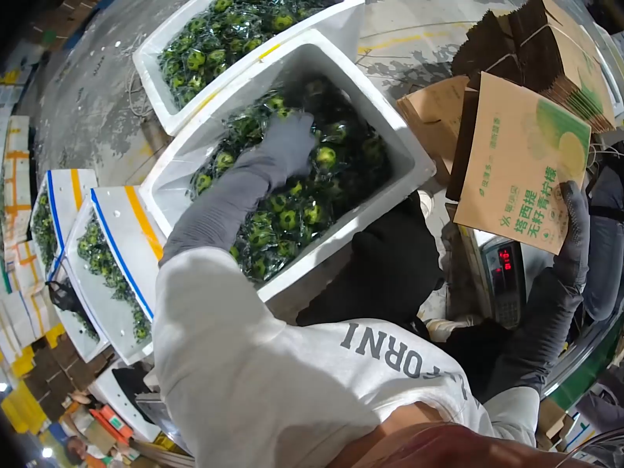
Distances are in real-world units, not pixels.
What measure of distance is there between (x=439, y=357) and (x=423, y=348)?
0.112 feet

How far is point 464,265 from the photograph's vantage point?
65.6 centimetres

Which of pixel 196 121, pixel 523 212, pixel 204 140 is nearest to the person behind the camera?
pixel 523 212

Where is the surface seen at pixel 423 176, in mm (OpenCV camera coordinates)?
(188, -101, 372)

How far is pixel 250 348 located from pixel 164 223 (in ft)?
1.340

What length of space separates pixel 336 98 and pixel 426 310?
2.235 ft

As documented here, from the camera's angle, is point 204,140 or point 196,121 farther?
point 204,140

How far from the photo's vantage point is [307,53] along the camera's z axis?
0.370m

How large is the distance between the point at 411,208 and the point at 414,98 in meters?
0.324

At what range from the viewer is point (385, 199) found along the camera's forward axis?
15.32 inches

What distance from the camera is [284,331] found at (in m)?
0.210

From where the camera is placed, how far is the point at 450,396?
156 mm

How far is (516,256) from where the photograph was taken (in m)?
0.461

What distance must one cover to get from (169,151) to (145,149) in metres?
0.516

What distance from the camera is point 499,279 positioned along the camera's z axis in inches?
19.91

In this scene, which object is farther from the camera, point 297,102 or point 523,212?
point 297,102

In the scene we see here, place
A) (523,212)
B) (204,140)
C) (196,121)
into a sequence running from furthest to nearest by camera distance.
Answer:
(204,140) → (196,121) → (523,212)

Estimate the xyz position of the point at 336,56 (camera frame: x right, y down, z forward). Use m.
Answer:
(0.038, -0.319, 0.341)

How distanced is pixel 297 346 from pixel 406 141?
351 mm

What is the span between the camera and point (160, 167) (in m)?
0.406

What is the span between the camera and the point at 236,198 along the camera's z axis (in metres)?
0.311

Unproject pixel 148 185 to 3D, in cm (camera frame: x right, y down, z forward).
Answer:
(-34.9, -10.4, 41.9)
